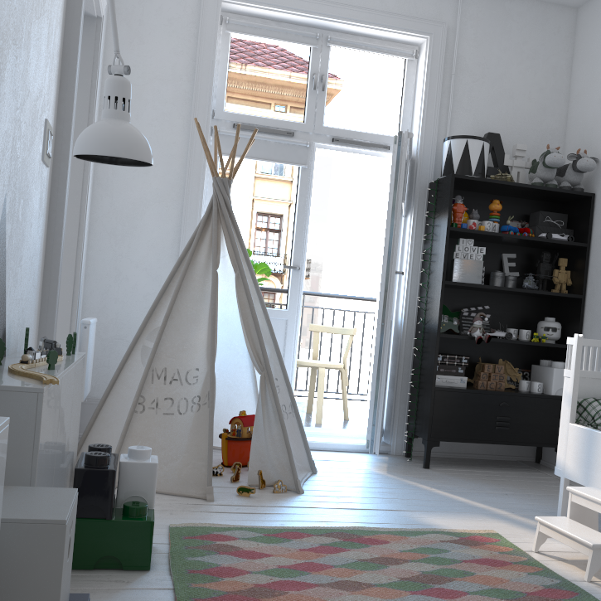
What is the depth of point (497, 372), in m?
4.434
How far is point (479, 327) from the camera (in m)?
4.155
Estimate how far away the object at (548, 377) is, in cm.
447.7
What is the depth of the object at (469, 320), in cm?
448.9
